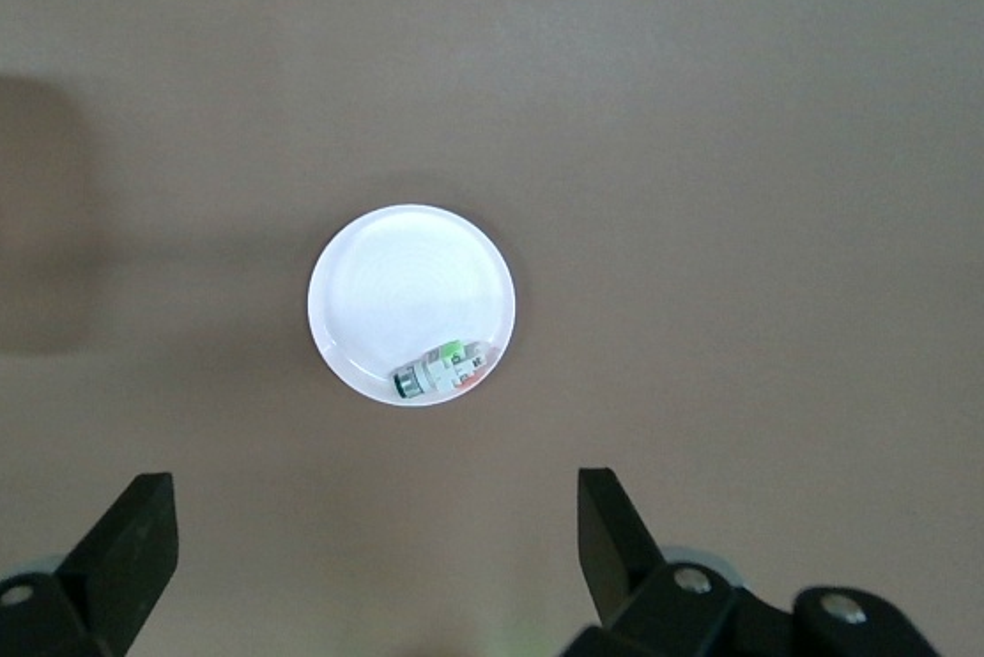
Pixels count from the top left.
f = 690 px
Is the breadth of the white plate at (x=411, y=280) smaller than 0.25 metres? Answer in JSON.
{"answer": true}
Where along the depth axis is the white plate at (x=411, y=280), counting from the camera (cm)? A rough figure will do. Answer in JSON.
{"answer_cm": 62}
